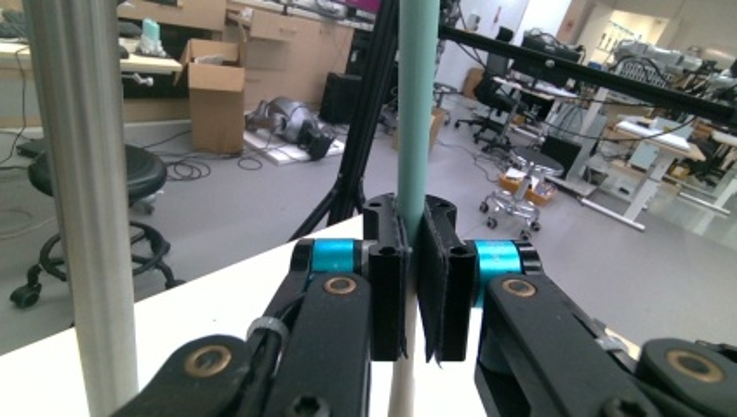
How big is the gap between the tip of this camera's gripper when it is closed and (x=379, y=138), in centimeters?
320.7

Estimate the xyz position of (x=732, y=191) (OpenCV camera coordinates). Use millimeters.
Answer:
(3878, -175, 3995)

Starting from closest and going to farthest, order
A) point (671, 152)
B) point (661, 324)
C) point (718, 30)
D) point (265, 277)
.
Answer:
point (265, 277)
point (661, 324)
point (671, 152)
point (718, 30)

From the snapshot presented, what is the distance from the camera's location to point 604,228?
270.0 centimetres

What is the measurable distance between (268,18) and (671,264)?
9.957ft

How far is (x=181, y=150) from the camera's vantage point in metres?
2.150

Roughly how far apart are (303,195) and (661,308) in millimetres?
1955

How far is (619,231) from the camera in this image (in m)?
2.734

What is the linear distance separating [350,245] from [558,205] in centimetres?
313.4

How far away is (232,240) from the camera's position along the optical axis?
61.78 inches

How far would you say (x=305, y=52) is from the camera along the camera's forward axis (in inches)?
113.67

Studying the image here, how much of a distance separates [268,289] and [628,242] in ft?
9.373

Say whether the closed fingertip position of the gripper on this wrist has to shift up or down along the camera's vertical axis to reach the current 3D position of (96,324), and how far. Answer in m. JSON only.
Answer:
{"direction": "down", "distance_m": 0.036}

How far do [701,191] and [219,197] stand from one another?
5.001 metres

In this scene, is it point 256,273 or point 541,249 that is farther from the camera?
point 541,249

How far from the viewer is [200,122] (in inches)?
82.12

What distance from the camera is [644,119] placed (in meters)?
3.282

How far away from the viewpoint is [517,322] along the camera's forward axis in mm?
62

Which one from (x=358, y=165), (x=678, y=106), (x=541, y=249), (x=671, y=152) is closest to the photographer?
(x=678, y=106)

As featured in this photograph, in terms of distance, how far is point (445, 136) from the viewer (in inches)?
151.41

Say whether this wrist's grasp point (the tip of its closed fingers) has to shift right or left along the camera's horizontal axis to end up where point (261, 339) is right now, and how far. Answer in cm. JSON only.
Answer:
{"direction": "left", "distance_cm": 2.7}

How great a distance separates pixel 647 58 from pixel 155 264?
3404mm

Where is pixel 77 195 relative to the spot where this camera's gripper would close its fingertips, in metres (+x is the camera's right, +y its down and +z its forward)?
(-0.102, -0.012, 0.005)

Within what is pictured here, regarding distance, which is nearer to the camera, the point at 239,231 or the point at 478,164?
the point at 239,231

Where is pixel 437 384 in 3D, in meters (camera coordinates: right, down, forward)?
(0.078, 0.202, 0.430)

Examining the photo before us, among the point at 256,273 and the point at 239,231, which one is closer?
the point at 256,273

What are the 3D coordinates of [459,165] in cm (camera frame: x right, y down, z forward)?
(76.0, -35.5, 315.7)
